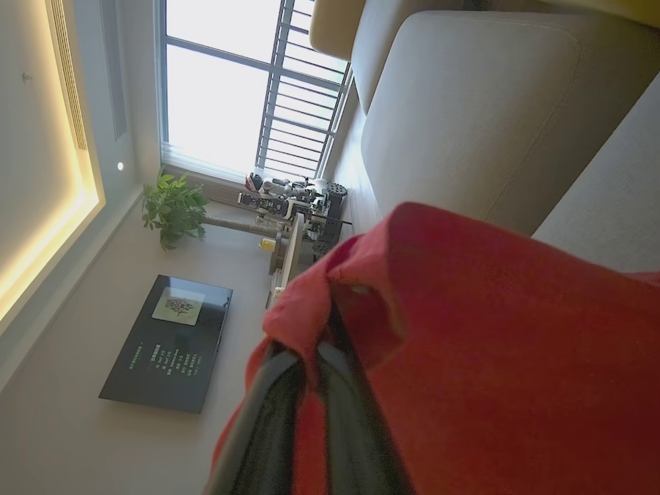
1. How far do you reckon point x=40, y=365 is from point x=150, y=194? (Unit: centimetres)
177.9 centimetres
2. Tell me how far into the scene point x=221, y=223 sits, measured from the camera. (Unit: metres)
3.564 metres
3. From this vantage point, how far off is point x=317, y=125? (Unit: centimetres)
370.8 centimetres
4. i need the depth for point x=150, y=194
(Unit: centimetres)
337.2 centimetres
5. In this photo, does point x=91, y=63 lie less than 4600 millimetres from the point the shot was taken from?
yes
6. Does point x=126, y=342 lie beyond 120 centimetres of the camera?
yes
